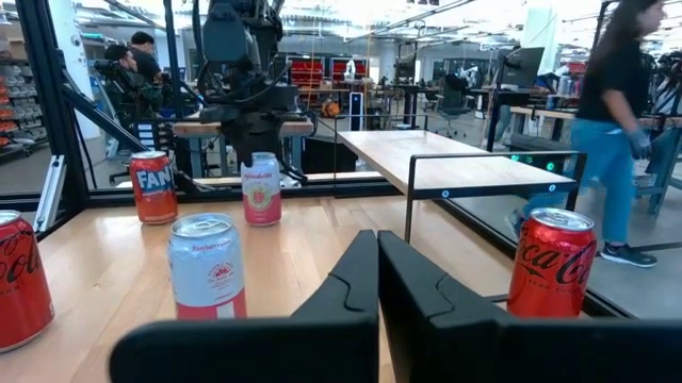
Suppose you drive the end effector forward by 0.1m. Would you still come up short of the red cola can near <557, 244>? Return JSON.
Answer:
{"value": true}
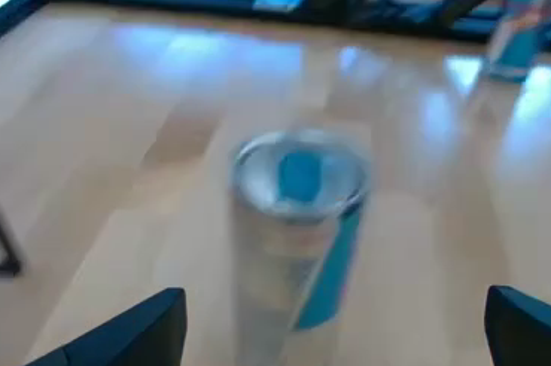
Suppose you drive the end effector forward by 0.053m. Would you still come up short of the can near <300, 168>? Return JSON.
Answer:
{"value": true}
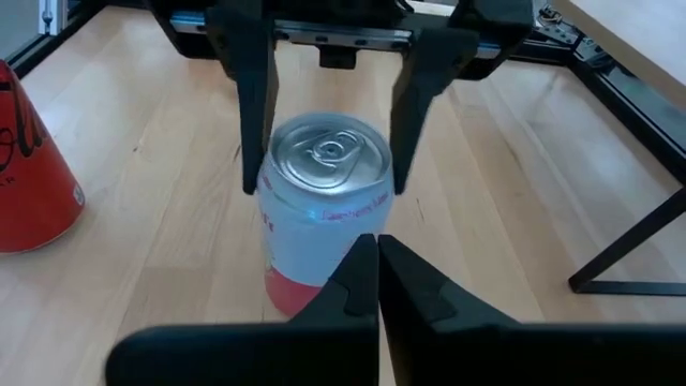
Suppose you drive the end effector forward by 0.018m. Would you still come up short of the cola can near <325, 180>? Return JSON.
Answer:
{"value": true}
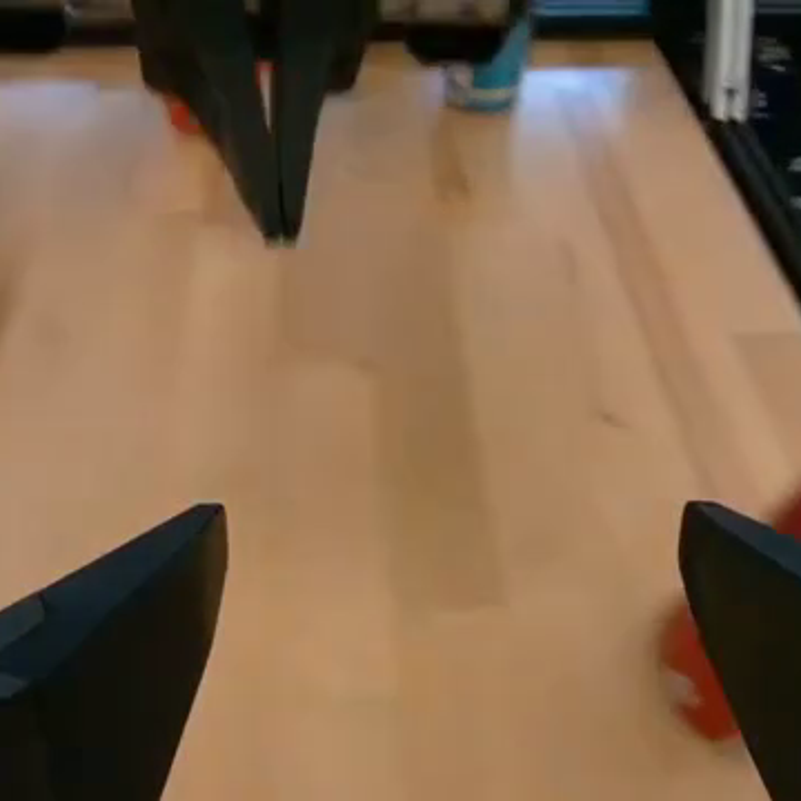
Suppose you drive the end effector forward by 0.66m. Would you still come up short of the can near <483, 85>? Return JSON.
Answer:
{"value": false}
